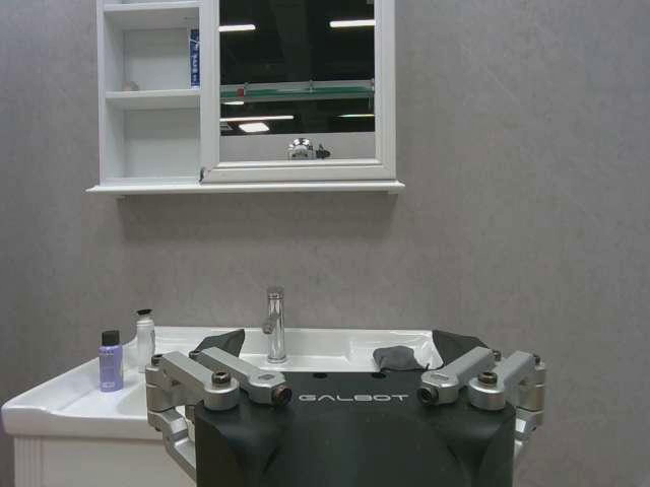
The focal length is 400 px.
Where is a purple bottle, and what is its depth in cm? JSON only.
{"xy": [112, 380], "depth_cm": 82.1}
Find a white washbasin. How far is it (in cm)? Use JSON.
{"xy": [39, 406], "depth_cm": 66.6}
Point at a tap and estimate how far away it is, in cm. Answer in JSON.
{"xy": [274, 324], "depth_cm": 94.1}
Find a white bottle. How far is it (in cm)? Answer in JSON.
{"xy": [145, 334], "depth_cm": 93.5}
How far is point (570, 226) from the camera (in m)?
1.034
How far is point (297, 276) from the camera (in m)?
1.093
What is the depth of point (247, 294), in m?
1.105
